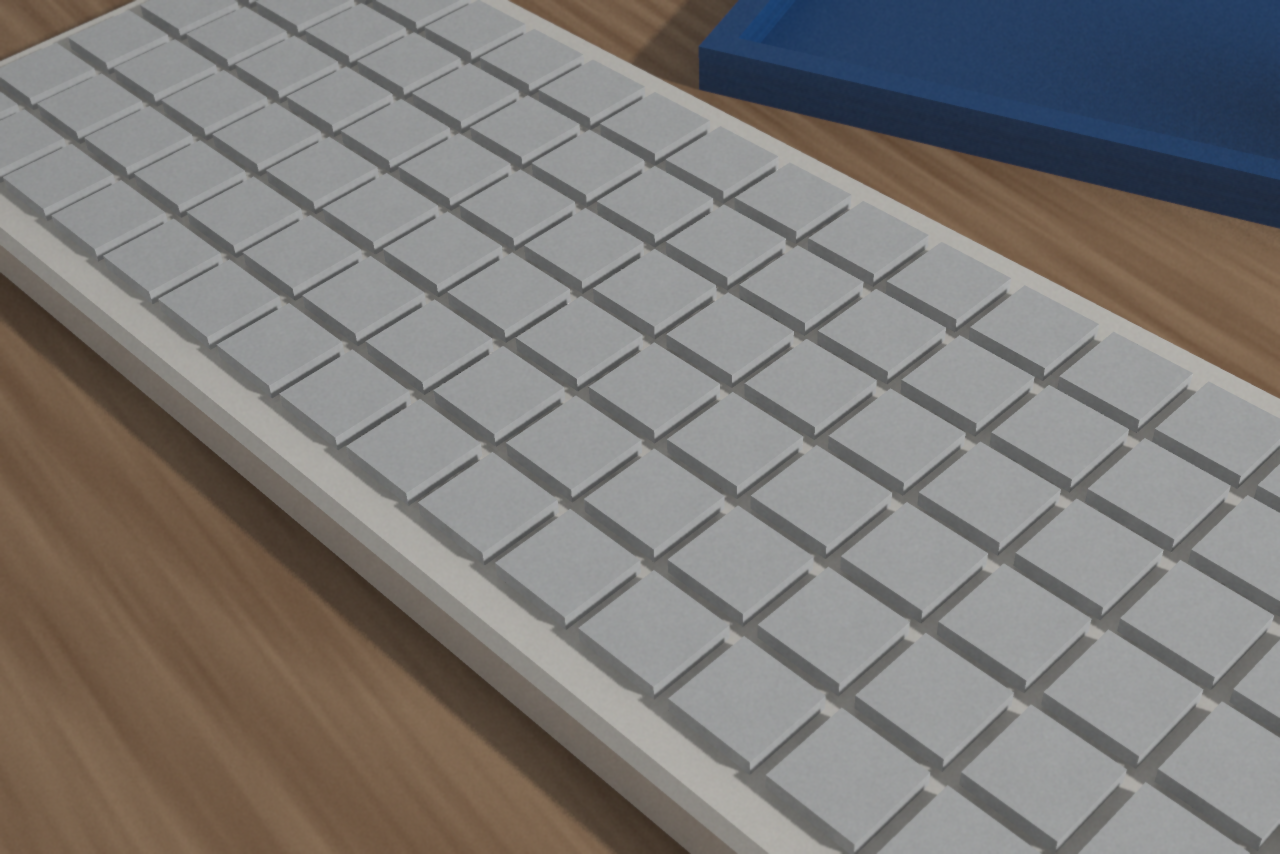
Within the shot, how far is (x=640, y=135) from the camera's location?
0.353 meters

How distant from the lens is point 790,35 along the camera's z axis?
405 millimetres

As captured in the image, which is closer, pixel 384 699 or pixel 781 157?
pixel 384 699

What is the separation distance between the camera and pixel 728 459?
28.4 cm

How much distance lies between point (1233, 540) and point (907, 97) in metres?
0.140

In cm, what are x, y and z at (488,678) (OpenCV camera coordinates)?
(-2.4, 3.9, 27.1)

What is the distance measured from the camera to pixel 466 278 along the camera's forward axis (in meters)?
0.326

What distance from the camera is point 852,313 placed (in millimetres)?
310

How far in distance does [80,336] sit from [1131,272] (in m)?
0.206

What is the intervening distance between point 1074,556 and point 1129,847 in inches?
2.04

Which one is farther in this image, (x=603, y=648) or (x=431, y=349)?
(x=431, y=349)

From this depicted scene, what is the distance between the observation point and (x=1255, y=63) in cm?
38.9

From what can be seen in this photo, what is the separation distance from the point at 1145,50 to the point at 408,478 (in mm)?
211

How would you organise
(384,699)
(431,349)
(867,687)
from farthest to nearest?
(431,349)
(384,699)
(867,687)

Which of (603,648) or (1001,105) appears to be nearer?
(603,648)

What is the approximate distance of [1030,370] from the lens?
0.301 m

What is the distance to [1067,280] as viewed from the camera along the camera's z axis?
34.1cm

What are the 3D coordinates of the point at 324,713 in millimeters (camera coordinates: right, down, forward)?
(-49, 45, 271)

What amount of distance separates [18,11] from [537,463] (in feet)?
0.755

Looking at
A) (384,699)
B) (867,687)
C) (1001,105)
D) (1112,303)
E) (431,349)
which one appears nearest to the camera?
(867,687)

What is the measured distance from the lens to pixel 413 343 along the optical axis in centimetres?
30.9

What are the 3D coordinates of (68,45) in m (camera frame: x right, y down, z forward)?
(-0.130, -0.087, 0.393)
